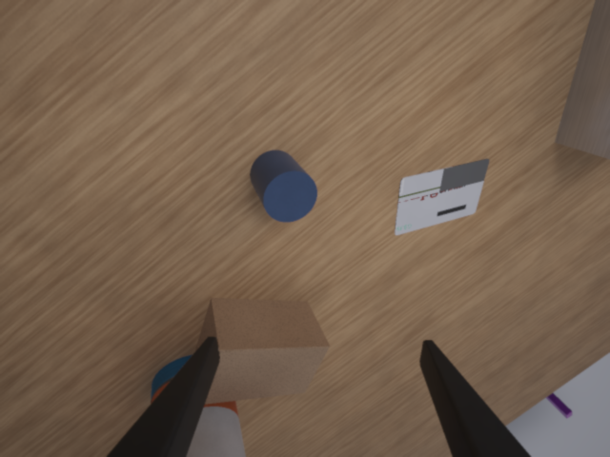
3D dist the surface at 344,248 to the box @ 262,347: 10.1 centimetres.
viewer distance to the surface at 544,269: 40.2 centimetres.
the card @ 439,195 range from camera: 26.9 centimetres.
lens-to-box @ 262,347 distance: 21.6 centimetres.
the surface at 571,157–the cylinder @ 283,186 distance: 29.9 centimetres.
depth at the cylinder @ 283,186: 17.4 centimetres.
